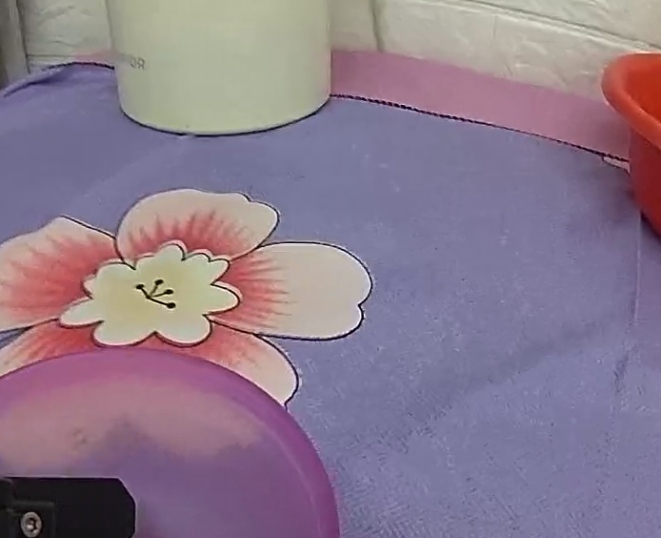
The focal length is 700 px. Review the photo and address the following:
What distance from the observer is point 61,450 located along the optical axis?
0.450 feet

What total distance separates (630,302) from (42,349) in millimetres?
233

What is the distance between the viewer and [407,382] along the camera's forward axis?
23.4cm

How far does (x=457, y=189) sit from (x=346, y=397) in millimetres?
151

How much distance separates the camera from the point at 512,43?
17.34 inches

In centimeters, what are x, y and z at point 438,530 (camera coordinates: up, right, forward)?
(-7.2, 3.2, 18.8)

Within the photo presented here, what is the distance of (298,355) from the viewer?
0.794 feet

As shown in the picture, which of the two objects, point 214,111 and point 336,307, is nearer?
point 336,307

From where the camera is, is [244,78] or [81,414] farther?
[244,78]

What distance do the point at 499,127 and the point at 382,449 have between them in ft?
0.837

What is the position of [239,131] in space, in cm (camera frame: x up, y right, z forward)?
(7.7, -4.8, 38.8)

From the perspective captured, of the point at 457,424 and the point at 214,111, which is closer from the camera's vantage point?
the point at 457,424

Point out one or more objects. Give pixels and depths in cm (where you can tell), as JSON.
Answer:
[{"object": "see-through purple bowl", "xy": [171, 505]}, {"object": "flowery purple tabletop", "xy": [543, 447], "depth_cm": 21.4}]

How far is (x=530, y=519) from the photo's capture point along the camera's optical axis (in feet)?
0.630

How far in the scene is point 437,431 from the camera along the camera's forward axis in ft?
0.713

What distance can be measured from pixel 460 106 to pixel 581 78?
0.091 m

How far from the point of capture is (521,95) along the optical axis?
429 mm

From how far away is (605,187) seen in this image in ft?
1.173
